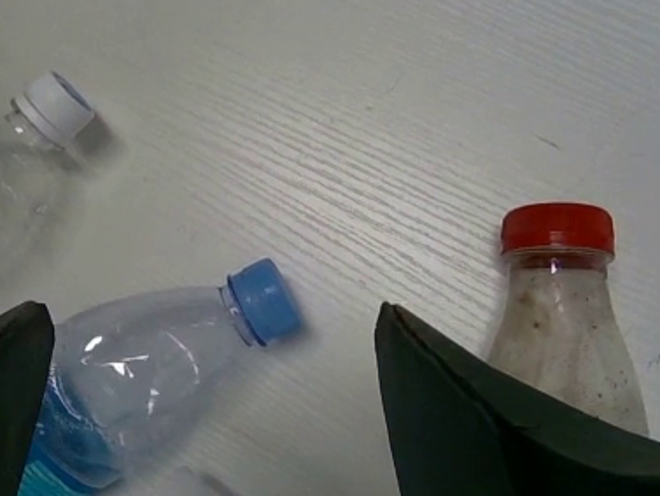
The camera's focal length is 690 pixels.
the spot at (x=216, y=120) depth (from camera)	32 centimeters
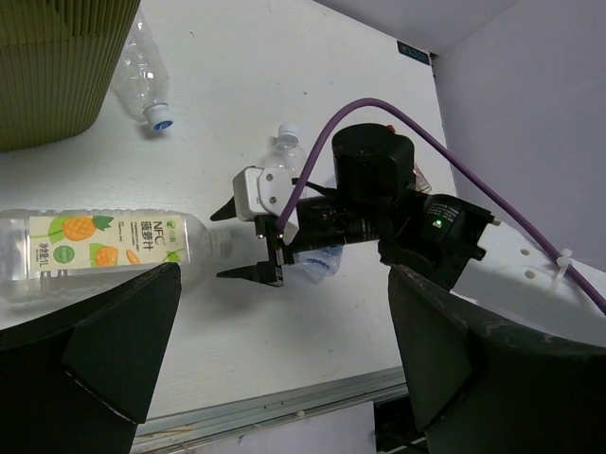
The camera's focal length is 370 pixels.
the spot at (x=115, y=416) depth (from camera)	10 centimeters
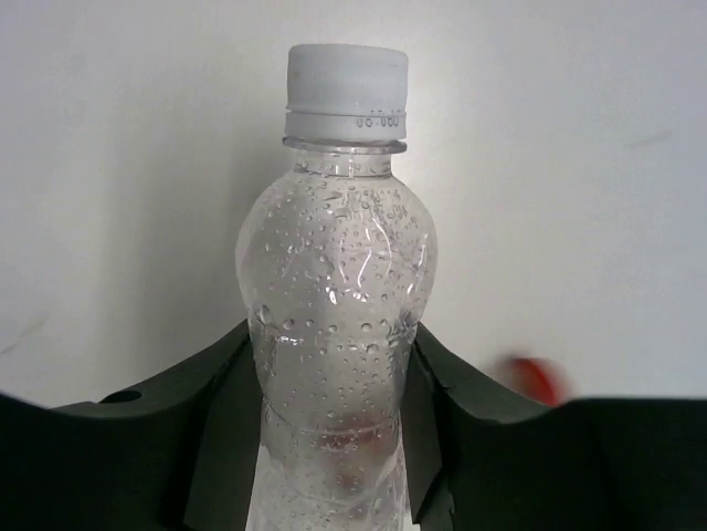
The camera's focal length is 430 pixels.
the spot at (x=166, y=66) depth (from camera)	21 centimeters
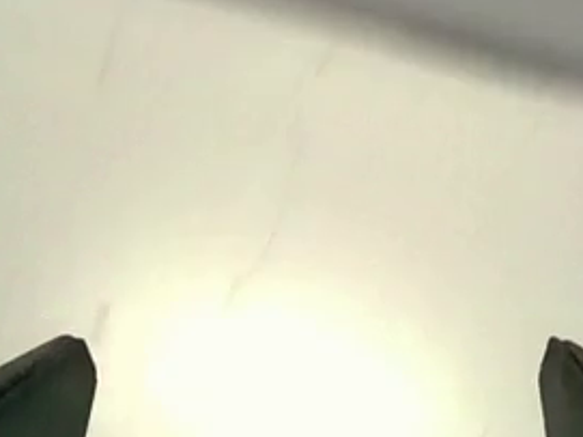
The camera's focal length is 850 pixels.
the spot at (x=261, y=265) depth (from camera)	47 centimeters
